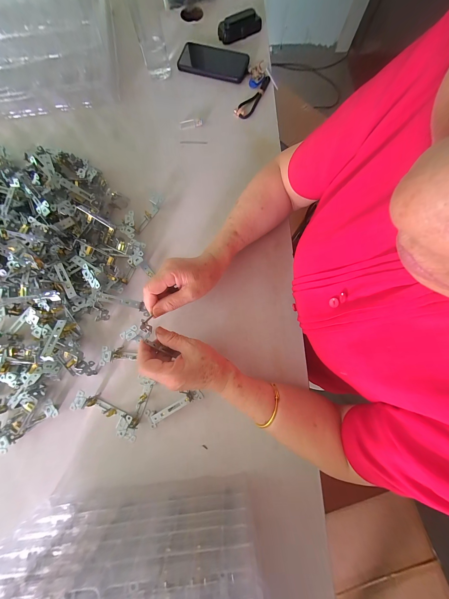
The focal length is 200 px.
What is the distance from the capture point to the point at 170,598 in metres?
0.200

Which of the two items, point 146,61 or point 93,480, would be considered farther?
point 146,61

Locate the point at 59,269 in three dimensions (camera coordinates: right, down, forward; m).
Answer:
(-0.292, -0.053, 0.354)

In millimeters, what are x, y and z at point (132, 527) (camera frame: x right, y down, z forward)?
(-121, 302, 264)

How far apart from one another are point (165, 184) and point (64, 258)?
9.98 inches

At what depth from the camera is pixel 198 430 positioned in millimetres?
355

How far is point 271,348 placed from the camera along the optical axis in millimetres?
378

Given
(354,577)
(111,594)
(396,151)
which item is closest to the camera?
(396,151)

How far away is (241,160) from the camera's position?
0.460 metres

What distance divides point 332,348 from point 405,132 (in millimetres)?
224

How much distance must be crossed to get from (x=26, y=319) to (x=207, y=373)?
1.163ft

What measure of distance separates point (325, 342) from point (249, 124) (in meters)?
0.523

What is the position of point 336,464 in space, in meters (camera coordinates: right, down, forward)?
(0.155, 0.229, 0.277)

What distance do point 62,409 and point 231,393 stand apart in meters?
0.319

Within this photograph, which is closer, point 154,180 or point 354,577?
point 154,180

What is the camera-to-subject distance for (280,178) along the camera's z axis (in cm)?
34.6

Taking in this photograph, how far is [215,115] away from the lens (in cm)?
47.8

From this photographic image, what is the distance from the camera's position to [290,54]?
5.090ft

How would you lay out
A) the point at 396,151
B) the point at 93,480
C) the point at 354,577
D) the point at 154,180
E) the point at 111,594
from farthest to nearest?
the point at 354,577 > the point at 154,180 > the point at 93,480 > the point at 111,594 > the point at 396,151

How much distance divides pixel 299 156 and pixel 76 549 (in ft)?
2.040

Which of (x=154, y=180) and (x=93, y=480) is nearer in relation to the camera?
(x=93, y=480)

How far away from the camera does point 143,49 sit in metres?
0.454

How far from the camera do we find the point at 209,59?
1.689ft
